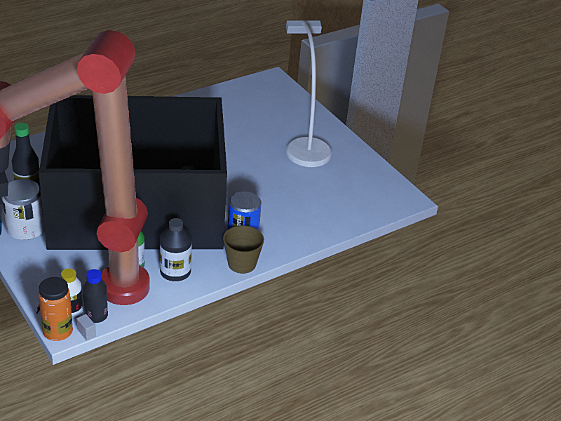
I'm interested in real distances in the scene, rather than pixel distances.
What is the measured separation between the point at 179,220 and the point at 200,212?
8.6cm

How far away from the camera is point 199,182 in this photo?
7.159ft

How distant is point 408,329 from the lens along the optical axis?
3328 millimetres

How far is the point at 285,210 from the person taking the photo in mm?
2437

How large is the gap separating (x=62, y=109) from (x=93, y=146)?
125 millimetres

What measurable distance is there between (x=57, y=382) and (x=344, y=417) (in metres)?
0.876

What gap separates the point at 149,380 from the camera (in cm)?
307.6

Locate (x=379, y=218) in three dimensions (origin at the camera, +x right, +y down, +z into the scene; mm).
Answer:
(240, 20, 2441)

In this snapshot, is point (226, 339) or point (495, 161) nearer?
point (226, 339)

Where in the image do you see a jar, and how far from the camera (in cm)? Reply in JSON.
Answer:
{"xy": [23, 210], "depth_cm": 222.5}

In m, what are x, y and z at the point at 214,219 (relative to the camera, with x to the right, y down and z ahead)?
(-0.147, 0.021, 2.253)

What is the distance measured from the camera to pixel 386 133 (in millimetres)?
3468

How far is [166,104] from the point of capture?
2.387m

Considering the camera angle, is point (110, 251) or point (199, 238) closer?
point (110, 251)

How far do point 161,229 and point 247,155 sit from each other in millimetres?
430

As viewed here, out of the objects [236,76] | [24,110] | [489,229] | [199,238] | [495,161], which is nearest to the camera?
[24,110]

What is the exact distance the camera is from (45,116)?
4111 mm

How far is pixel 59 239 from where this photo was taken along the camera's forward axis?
2251 mm
